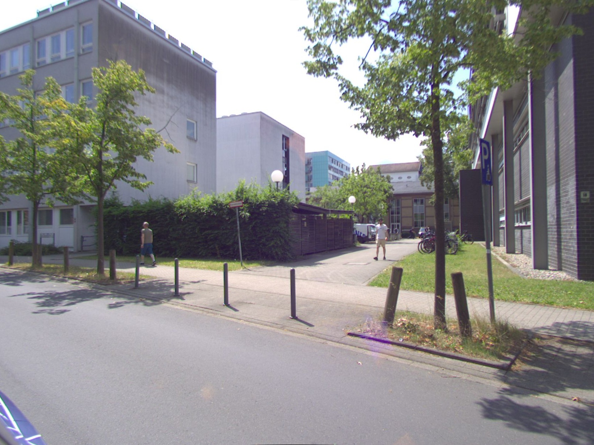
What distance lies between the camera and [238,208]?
54.0 ft

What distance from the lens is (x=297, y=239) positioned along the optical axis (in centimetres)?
1692

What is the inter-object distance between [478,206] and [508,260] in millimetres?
22828

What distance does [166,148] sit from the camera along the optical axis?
12.8m

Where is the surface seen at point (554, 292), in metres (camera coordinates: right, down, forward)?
(5.27, 1.40, 7.58)

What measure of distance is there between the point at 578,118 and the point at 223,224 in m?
13.3

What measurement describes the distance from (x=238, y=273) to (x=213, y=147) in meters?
24.0

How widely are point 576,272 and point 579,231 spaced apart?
105cm

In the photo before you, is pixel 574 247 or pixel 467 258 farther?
pixel 467 258

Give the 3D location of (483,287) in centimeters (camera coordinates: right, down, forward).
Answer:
(428, 145, 852)

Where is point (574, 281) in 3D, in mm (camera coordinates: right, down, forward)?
(6733, 1385, 8997)

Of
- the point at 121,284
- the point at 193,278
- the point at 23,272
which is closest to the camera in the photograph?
the point at 121,284

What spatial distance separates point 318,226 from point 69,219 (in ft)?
54.1

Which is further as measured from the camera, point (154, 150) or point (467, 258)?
point (467, 258)

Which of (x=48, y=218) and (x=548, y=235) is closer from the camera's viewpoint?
(x=548, y=235)

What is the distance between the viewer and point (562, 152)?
10.8m

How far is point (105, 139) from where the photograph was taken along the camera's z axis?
11.9 meters

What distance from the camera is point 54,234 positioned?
24.9 meters

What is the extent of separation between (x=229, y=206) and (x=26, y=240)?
18.9 metres

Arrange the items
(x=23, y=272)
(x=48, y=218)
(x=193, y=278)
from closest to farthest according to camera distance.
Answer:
(x=193, y=278)
(x=23, y=272)
(x=48, y=218)

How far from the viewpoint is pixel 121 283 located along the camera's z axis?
10.1 meters

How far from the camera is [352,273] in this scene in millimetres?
11315

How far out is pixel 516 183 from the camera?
62.3ft
